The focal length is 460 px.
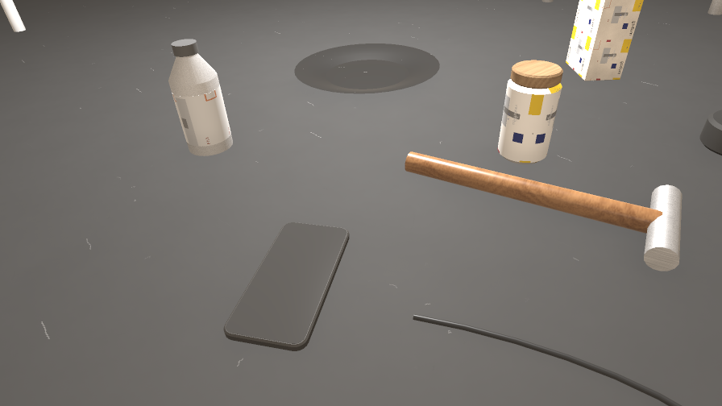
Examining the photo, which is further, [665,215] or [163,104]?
[163,104]

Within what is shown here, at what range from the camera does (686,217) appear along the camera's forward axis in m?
0.471

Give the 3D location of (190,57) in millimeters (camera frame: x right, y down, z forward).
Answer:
(-210, -180, 562)

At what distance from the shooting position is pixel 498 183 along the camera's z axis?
0.501 meters

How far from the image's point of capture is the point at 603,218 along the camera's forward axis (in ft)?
1.504

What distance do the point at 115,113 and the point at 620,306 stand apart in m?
0.759

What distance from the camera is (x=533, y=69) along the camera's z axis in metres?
0.516

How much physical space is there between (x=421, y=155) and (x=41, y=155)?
1.743 feet

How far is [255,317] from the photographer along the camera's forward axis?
0.378 meters

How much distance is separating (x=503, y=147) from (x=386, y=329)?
305 mm

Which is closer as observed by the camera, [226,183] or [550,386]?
[550,386]

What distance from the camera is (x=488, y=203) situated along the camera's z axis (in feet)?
1.660

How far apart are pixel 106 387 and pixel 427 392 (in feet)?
0.780

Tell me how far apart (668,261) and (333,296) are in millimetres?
298

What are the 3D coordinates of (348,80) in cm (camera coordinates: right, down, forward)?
(-2.2, -22.0, 81.7)

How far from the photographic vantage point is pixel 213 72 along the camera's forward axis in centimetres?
58.4

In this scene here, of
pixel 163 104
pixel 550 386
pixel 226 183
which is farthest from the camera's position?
pixel 163 104

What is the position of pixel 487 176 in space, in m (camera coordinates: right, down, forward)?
(0.141, -0.029, 0.507)

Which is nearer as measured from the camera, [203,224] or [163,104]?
[203,224]

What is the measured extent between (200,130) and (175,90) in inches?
2.28

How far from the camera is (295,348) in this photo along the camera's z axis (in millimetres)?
355

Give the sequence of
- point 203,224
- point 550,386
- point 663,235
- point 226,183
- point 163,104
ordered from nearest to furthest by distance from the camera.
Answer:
point 550,386
point 663,235
point 203,224
point 226,183
point 163,104

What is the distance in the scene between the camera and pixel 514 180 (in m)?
0.496
